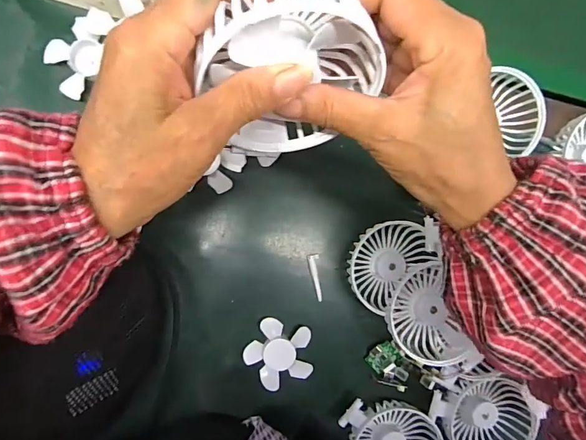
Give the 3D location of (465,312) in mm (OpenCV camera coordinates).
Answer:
(96, 52, 219)

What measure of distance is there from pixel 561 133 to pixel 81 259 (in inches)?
17.22

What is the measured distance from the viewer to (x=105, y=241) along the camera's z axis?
0.16 meters

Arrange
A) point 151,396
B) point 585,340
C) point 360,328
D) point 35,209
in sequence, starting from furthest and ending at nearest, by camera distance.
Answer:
point 360,328 → point 151,396 → point 585,340 → point 35,209

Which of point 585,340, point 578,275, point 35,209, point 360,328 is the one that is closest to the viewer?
point 35,209

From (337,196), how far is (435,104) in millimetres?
211

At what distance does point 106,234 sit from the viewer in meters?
0.16

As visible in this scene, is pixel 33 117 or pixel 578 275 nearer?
pixel 33 117

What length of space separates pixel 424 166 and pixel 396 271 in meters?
0.21

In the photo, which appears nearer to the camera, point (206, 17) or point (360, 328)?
point (206, 17)

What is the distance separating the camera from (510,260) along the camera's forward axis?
189mm

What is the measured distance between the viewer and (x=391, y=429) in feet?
1.26

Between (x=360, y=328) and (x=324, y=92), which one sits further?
(x=360, y=328)

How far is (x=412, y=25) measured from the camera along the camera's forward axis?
0.18 meters

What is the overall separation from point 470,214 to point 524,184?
2.8cm

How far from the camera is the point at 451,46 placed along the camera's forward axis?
0.561ft

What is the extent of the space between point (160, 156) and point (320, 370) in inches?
11.69

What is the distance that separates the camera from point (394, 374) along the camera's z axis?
38.7 cm

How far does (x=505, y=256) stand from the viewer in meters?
0.19

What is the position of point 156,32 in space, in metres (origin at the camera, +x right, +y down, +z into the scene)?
(-0.052, -0.070, 0.152)

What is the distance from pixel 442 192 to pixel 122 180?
142mm

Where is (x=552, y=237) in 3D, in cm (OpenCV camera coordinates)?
(11.9, 0.8, 18.4)

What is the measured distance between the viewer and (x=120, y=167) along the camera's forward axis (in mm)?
155
